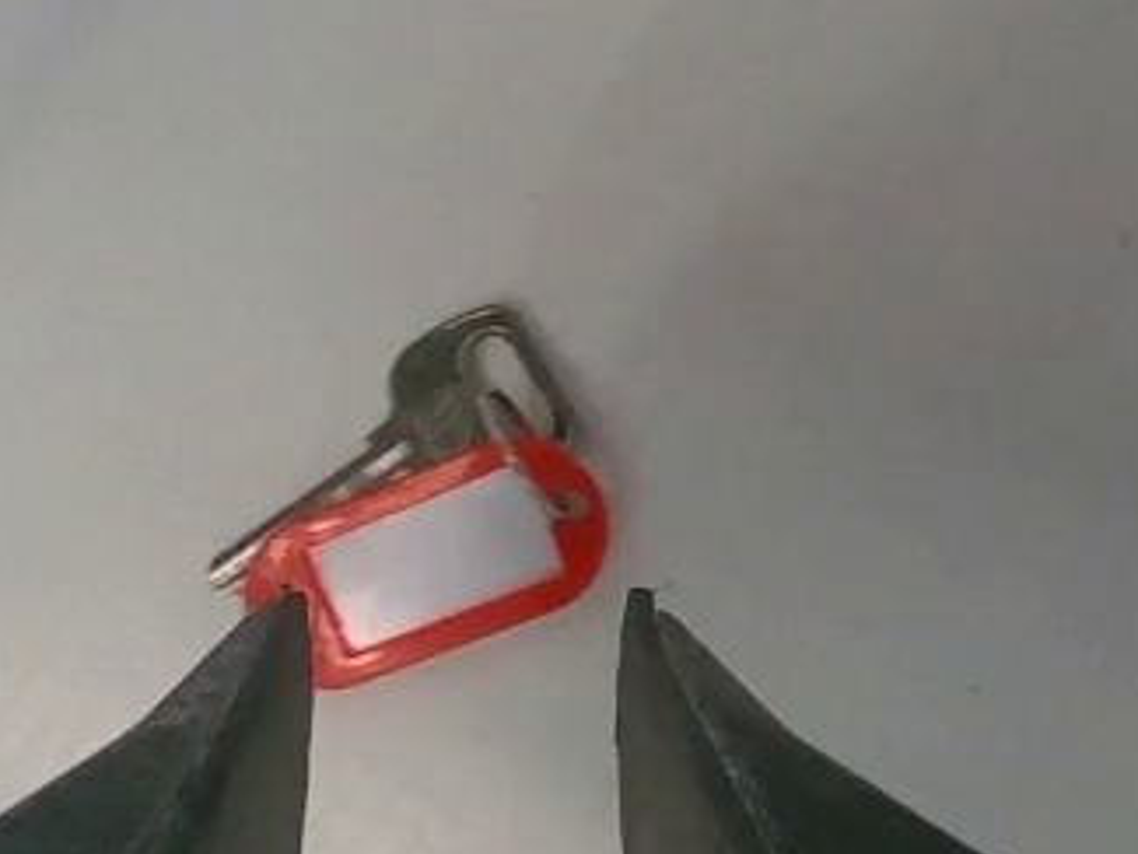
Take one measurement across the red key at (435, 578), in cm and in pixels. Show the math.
Physical span ~ 2.2 cm
Opposite edges: (399, 480), (462, 647)
Apparent span = sqrt((462 - 399)**2 + (647 - 480)**2) = 178 px
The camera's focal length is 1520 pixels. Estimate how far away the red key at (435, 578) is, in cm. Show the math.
Distance from the camera = focal length * physical span / apparent span = 1520 * 2.2 / 178 = 18.8 cm
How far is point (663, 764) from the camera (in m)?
0.117
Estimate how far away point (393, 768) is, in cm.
19.0
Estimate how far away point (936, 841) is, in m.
0.093
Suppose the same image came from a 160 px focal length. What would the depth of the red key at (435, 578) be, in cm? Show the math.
Distance from the camera = focal length * physical span / apparent span = 160 * 2.2 / 178 = 2.0 cm
